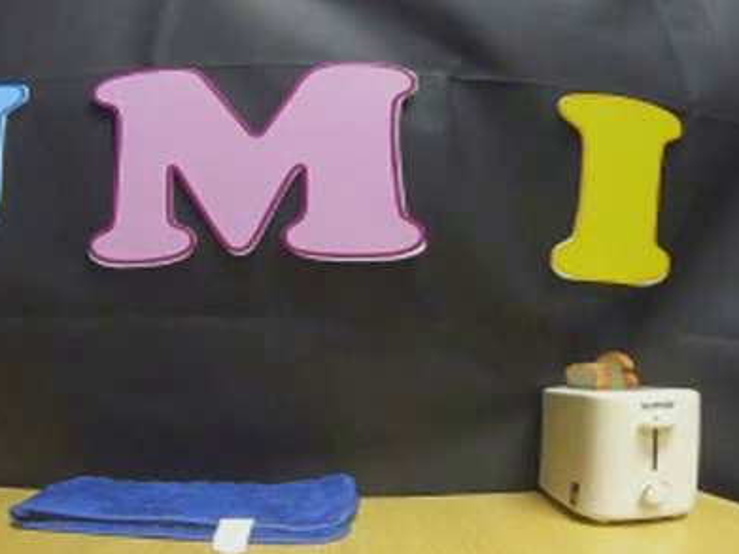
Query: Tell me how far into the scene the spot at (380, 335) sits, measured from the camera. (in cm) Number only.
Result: 62.4
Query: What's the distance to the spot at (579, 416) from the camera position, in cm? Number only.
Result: 53.0
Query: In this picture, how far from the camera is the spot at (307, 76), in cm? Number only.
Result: 59.9
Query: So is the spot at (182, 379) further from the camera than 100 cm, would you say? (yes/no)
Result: No
